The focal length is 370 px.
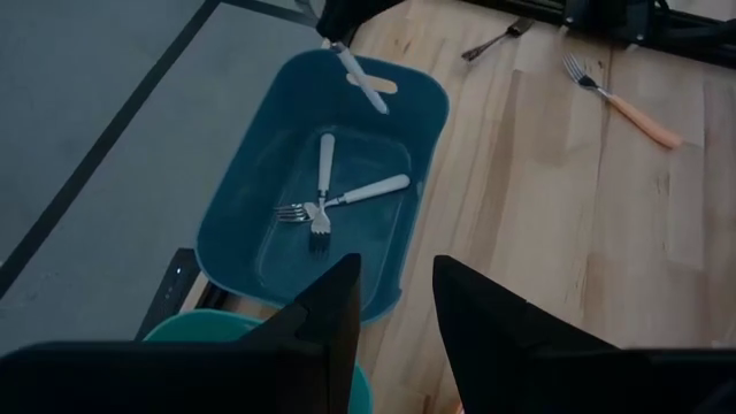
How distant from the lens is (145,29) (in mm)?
1732

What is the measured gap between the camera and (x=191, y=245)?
129.9 centimetres

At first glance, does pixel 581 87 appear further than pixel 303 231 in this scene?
Yes

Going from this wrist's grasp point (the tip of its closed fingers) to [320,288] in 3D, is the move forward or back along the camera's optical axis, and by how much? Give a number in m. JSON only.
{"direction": "back", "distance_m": 0.029}

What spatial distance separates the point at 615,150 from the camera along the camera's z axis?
1.662 ft

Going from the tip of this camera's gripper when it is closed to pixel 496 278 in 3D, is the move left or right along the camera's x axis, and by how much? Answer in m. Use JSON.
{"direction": "right", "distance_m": 0.136}

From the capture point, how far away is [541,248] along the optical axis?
448 millimetres

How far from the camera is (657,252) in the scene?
1.473ft

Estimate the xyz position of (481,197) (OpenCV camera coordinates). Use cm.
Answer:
(14.1, -1.8, 47.3)

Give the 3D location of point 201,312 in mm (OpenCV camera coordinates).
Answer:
(-134, 80, 293)

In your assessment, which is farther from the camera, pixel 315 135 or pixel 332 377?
pixel 315 135

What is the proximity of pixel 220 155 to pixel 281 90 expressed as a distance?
1156 millimetres

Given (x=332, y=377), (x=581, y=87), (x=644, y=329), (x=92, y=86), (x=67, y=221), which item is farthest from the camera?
(x=92, y=86)

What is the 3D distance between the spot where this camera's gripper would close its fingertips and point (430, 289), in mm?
329

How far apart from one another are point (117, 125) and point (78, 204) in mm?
356

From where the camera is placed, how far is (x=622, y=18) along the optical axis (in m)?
0.560

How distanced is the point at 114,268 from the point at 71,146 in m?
0.582

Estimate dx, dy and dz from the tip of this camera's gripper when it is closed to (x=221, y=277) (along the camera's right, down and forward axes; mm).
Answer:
(-140, 39, 213)

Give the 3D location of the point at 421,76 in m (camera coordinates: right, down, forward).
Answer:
(0.055, -0.146, 0.402)

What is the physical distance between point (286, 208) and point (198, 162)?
45.29 inches

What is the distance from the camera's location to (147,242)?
1.304 meters

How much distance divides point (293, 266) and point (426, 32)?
1.369 ft

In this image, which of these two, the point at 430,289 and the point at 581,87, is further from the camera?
the point at 581,87

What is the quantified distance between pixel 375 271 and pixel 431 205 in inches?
4.41

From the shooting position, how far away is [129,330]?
3.877ft

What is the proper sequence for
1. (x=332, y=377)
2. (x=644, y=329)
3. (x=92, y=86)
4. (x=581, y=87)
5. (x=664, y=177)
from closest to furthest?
1. (x=332, y=377)
2. (x=644, y=329)
3. (x=664, y=177)
4. (x=581, y=87)
5. (x=92, y=86)

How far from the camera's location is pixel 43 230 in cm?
131.8
